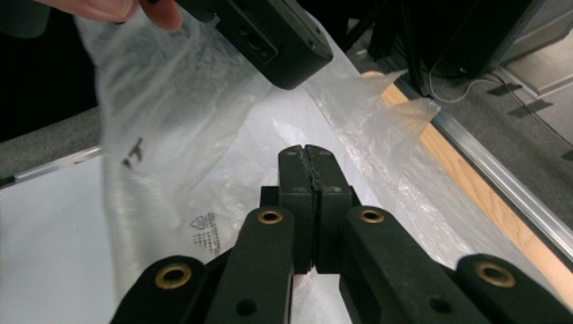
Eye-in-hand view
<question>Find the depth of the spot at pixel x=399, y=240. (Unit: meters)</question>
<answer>0.062</answer>
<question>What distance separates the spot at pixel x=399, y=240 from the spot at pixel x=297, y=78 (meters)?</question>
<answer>0.077</answer>
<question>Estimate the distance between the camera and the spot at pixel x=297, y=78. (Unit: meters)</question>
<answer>0.117</answer>
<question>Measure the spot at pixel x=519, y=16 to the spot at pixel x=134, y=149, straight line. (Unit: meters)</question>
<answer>1.433</answer>
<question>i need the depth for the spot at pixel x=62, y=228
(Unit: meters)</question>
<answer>0.355</answer>
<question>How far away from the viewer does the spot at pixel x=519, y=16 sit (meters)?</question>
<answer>1.126</answer>
